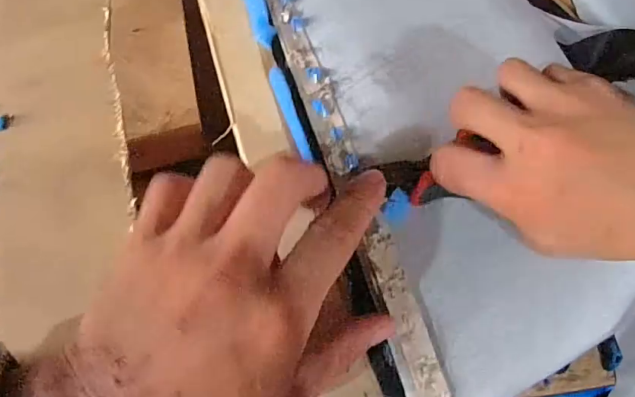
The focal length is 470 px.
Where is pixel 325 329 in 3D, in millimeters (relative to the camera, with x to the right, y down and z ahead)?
(3, 49, 172)

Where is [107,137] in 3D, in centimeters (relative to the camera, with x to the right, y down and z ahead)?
(-10.5, -2.9, 21.6)

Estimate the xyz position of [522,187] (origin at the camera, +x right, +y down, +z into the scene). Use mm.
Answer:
(81, -3, 172)

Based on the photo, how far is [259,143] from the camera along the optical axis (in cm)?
22.7

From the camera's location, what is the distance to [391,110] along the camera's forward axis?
23.3cm

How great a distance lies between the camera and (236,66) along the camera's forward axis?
0.244m

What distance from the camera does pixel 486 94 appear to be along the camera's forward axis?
7.44 inches

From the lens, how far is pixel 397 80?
23.7cm

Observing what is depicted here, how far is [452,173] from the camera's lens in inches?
7.34

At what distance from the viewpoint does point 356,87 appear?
23.8 centimetres

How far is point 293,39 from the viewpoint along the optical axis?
249 mm

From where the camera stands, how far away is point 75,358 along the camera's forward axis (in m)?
0.134
